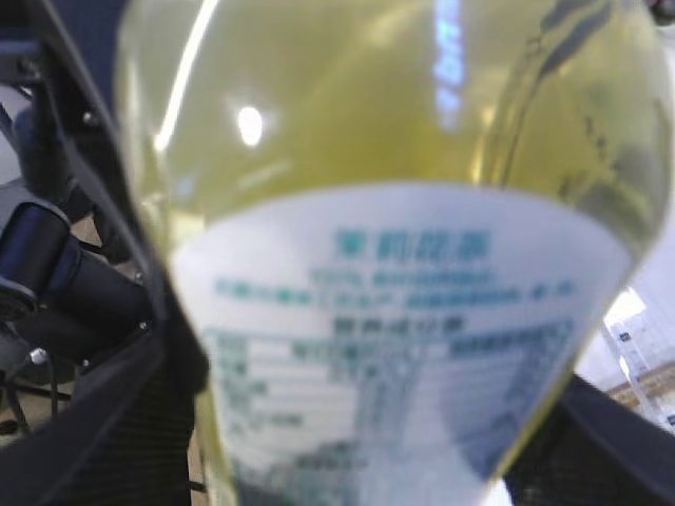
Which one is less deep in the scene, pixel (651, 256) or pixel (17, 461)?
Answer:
pixel (17, 461)
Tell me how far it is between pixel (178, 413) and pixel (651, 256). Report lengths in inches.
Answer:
12.9
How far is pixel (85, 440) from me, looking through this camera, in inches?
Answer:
2.9
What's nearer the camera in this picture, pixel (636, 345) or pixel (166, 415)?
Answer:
pixel (166, 415)
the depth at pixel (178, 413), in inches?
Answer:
4.2
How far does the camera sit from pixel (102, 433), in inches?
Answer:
3.0
